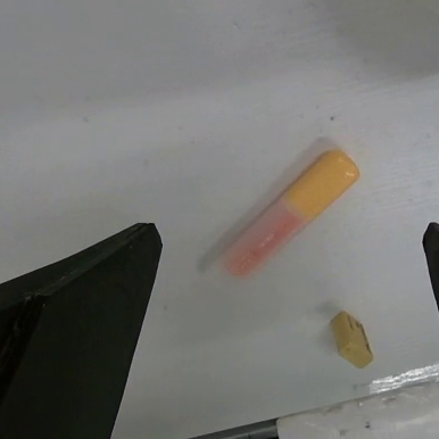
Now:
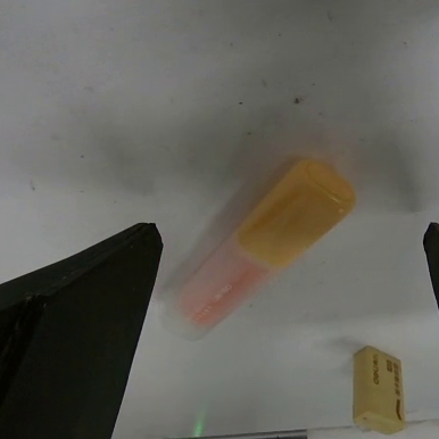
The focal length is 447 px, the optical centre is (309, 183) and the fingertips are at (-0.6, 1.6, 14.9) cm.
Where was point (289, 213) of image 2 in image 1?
[324, 177]
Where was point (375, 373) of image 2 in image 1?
[350, 324]
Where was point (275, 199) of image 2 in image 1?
[316, 170]
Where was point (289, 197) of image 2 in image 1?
[325, 167]
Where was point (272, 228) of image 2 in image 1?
[312, 187]
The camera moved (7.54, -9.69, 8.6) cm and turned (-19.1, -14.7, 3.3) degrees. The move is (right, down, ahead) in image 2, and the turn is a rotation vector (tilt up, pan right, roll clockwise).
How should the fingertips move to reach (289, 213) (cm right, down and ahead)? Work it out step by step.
In image 1: (324, 177)
Lens distortion: small
Corrected for the turn = (324, 177) rotated by (19.1, 14.7, -3.3) degrees = (443, 12)
Disparity in y = 12 - 213 = -201 px
Pixels from centre = 12 - 183 = -171 px
Depth = (focal length * move down - pixels from centre * move ahead) / disparity = (447 * (-9.69) - (-171) * 8.6) / (-201) = (-4331.43 - (-1470.6)) / (-201) = -2860.83 / (-201) = 14.2 cm
Right of the camera = (x - centre x) * depth / focal length = (289 - 309) * 14.2 / 447 = -0.6 cm
Down from the camera = (y - centre y) * depth / focal length = (213 - 183) * 14.2 / 447 = 1.0 cm
From the fingertips = (right, down, depth) - fingertips = (-0.6, 1.0, 14.2) - (-0.6, 1.6, 14.9) = (0.0, -0.6, -0.7) cm
Would the fingertips close on that exact spot? maybe
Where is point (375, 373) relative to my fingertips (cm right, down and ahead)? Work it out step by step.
In image 1: (350, 324)
Lens distortion: small
Corrected for the turn = (350, 324) rotated by (19.1, 14.7, -3.3) degrees = (471, 167)
Disparity in y = 167 - 373 = -206 px
Pixels from centre = 167 - 183 = -16 px
Depth = (focal length * move down - pixels from centre * move ahead) / disparity = (447 * (-9.69) - (-16) * 8.6) / (-206) = (-4331.43 - (-137.6)) / (-206) = -4193.83 / (-206) = 20.4 cm
Right of the camera = (x - centre x) * depth / focal length = (375 - 309) * 20.4 / 447 = 3.0 cm
Down from the camera = (y - centre y) * depth / focal length = (373 - 183) * 20.4 / 447 = 8.7 cm
From the fingertips = (right, down, depth) - fingertips = (3.0, 8.7, 20.4) - (-0.6, 1.6, 14.9) = (3.6, 7.1, 5.5) cm
Would the fingertips close on that exact spot? no
